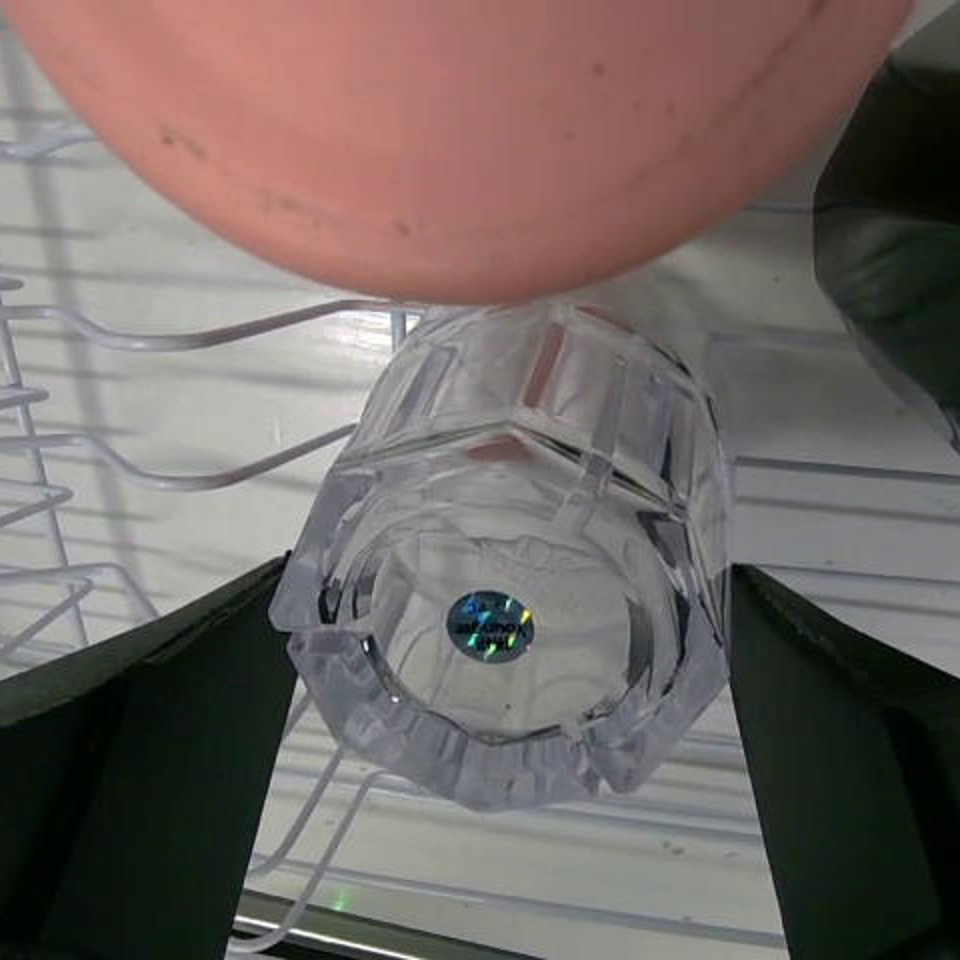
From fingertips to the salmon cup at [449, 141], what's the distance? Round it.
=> About 11 centimeters.
